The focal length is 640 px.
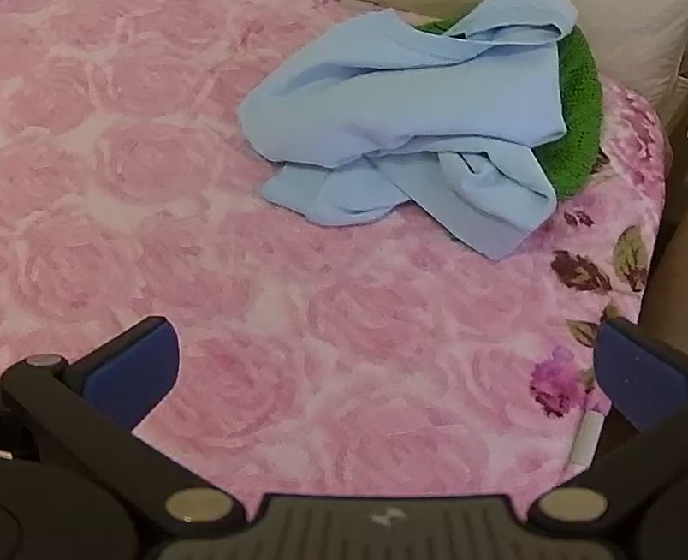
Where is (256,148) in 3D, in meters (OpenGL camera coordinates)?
(-0.087, 0.128, -0.616)

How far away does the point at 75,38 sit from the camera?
0.737 m

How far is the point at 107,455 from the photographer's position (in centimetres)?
7.6

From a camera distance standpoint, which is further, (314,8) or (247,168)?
(314,8)

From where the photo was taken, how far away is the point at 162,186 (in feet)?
2.025

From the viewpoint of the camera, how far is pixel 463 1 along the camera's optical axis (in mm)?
702

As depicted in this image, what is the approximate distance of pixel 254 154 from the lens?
635 millimetres

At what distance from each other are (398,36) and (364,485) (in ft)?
1.331

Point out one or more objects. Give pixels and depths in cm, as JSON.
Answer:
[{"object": "pink floral bed", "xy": [58, 177], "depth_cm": 62.5}, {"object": "crumpled light blue garment", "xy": [409, 117], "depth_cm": 54.4}, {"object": "green knitted garment", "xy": [580, 109], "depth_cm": 59.9}]

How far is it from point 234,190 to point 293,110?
0.321 ft

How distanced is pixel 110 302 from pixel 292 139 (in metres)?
0.229

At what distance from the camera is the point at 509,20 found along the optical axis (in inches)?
22.00

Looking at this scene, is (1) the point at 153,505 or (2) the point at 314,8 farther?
(2) the point at 314,8

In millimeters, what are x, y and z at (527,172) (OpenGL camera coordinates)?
(155, 89, -518)

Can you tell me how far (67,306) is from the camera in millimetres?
549

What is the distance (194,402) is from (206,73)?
1.282 ft

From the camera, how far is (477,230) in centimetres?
55.1

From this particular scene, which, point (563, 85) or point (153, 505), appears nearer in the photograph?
point (153, 505)
